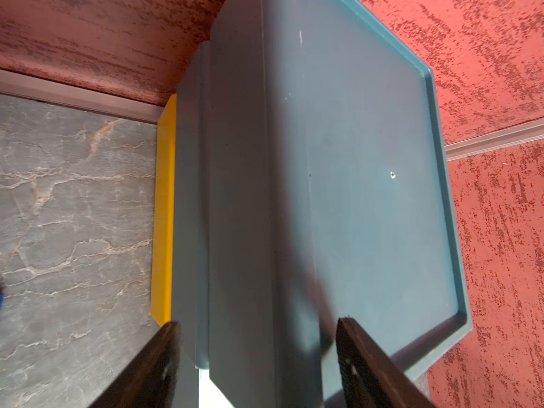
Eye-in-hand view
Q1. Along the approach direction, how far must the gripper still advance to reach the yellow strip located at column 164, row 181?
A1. 148 mm in the pointing direction.

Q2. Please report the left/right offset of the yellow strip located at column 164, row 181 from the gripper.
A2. About 91 mm left, I think.

